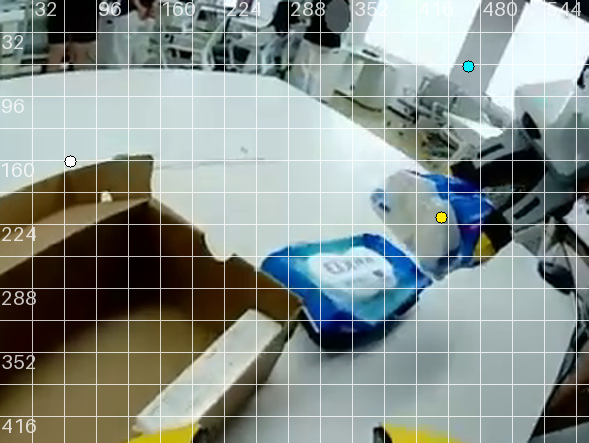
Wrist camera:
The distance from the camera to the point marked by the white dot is 0.45 metres.
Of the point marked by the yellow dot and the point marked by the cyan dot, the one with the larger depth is the point marked by the cyan dot.
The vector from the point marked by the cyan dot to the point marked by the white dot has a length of 5.20 metres.
